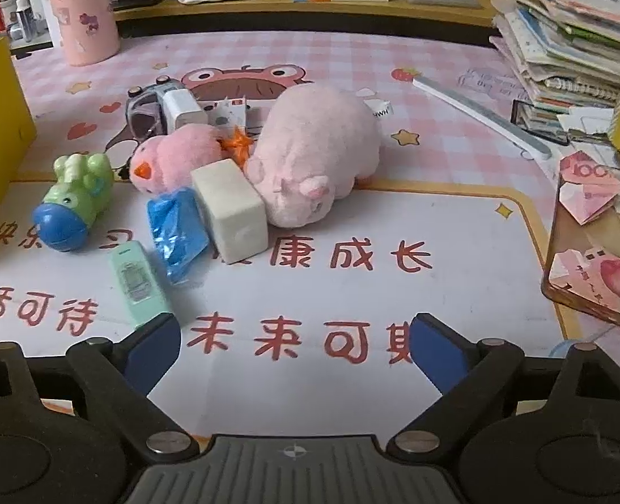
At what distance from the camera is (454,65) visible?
48.3 cm

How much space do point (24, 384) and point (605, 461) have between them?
0.330ft

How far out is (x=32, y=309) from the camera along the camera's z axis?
0.773 feet

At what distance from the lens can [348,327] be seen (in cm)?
23.4

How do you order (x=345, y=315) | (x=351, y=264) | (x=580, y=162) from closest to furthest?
(x=345, y=315) < (x=351, y=264) < (x=580, y=162)

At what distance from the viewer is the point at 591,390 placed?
0.244 feet

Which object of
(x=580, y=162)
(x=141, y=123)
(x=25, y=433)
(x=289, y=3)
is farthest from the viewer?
(x=289, y=3)

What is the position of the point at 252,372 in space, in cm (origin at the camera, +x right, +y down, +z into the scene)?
(-3.0, 6.3, 21.5)

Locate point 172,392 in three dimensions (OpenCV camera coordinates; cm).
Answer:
(-7.1, 7.5, 20.6)

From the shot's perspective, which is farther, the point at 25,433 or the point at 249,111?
the point at 249,111

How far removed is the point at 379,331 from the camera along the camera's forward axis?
23.2cm

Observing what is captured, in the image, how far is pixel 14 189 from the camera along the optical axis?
0.32 metres

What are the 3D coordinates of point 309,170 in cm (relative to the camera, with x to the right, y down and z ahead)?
(0.0, -4.7, 24.4)

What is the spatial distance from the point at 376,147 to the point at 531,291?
144 mm

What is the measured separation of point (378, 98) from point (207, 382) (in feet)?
1.07

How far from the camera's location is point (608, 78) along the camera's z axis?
33.8 centimetres

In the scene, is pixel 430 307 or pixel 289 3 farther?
pixel 289 3

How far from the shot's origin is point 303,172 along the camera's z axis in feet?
0.80

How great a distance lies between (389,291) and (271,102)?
0.816 feet

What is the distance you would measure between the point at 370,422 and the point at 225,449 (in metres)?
0.16

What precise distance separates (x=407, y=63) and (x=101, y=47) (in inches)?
16.88

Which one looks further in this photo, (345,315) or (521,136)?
(521,136)

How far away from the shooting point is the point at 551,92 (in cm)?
38.8
